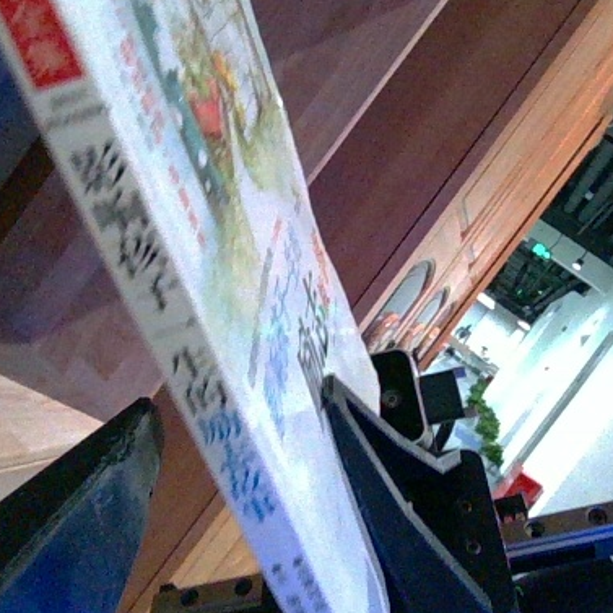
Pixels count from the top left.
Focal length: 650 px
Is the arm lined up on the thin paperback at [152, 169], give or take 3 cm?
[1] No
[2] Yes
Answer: 1
